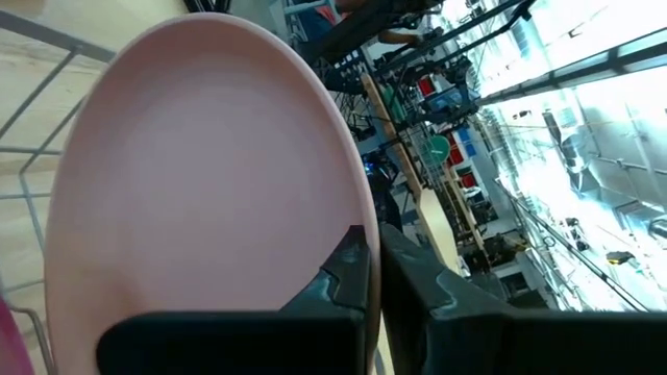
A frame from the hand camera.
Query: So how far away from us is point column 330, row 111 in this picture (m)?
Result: 0.10 meters
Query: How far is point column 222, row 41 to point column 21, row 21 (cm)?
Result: 12 centimeters
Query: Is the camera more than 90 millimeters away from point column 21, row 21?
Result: Yes
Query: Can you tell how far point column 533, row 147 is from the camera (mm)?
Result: 4859 millimeters
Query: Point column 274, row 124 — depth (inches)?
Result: 5 inches
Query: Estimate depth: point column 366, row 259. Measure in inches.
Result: 3 inches
